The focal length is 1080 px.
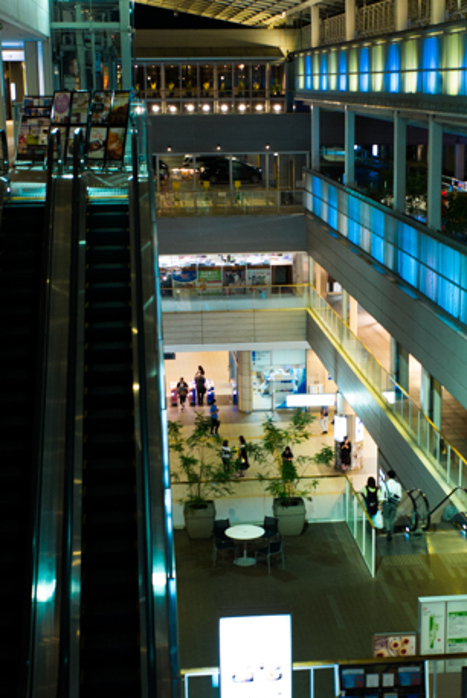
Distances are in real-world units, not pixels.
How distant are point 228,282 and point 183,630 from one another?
2016 centimetres

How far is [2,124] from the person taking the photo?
60.9 ft

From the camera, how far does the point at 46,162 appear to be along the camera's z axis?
15.7 metres

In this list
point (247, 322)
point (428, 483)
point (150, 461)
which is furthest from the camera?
point (247, 322)

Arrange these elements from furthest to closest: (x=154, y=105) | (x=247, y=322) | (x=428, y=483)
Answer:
(x=154, y=105) > (x=247, y=322) > (x=428, y=483)

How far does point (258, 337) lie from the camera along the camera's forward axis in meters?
32.8

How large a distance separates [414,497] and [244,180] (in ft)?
77.0

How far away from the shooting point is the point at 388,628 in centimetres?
1337

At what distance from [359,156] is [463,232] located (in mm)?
14660

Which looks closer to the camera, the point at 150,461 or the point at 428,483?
the point at 150,461

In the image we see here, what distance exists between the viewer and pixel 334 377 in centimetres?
2857

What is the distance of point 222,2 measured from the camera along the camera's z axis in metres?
47.3

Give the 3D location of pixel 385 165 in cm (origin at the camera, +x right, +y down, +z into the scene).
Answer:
(472, -569, 3360)

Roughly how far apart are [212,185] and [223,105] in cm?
1404

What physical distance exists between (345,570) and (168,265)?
21671 millimetres

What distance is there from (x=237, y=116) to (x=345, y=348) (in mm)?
14794

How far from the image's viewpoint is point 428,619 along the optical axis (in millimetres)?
11204

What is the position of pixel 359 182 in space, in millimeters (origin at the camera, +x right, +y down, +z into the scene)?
(3672, -4847, 31505)

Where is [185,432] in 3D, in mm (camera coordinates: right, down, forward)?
(-1356, 2373, 30758)

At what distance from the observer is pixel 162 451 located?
1009 centimetres

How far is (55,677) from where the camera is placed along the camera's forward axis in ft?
25.9

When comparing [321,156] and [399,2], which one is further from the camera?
[321,156]

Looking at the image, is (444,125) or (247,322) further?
(247,322)
